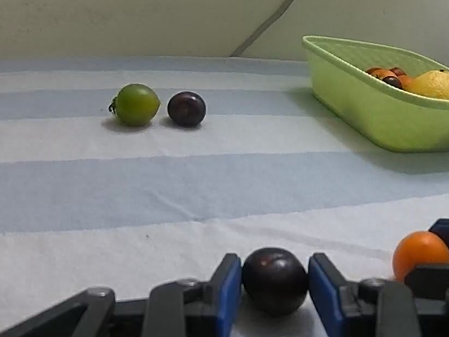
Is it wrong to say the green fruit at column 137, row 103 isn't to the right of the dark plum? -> no
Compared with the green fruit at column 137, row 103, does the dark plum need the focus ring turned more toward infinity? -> no
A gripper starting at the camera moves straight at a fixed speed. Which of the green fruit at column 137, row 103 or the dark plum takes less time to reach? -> the dark plum
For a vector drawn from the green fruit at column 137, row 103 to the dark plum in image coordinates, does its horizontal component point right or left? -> right
